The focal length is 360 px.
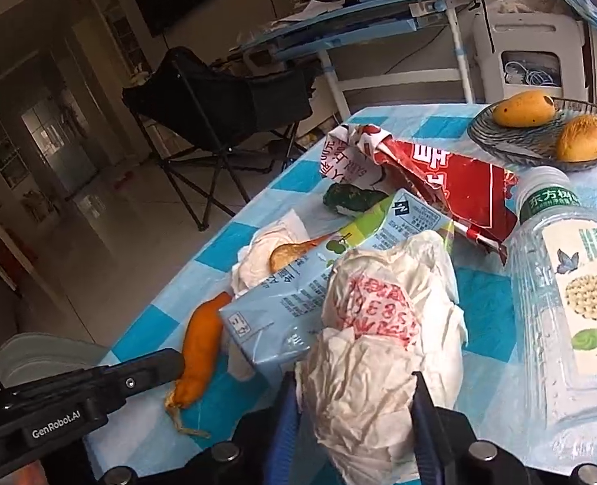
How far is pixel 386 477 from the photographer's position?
0.10 metres

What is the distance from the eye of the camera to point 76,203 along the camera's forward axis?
375.2 centimetres

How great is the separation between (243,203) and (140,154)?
2725 mm

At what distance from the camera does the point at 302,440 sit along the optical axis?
0.15 meters

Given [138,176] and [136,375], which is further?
[138,176]

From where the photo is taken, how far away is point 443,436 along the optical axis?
0.07 meters

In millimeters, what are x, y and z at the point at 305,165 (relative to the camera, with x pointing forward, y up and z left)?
(397, 85, -6)

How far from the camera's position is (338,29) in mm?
1048

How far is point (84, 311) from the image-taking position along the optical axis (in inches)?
58.74

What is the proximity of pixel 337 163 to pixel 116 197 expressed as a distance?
3181mm

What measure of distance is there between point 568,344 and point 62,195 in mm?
4797

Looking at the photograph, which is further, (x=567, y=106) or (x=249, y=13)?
(x=249, y=13)

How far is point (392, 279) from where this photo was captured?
138mm

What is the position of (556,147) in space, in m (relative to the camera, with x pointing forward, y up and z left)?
(0.233, 0.085, -0.201)

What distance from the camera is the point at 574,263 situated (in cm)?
10.4

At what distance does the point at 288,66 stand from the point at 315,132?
0.35 m

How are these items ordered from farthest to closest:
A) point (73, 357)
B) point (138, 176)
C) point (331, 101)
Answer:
point (138, 176) > point (331, 101) > point (73, 357)

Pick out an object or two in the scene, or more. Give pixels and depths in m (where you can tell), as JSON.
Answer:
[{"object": "crumpled white paper wrapper", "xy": [383, 335], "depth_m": 0.120}, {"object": "red snack bag", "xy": [443, 171], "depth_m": 0.232}, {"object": "orange peel", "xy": [203, 342], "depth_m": 0.209}, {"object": "pale blue carton", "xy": [289, 300], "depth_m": 0.173}, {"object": "plastic bottle", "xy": [584, 300], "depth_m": 0.091}, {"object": "fruit bowl", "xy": [507, 146]}]
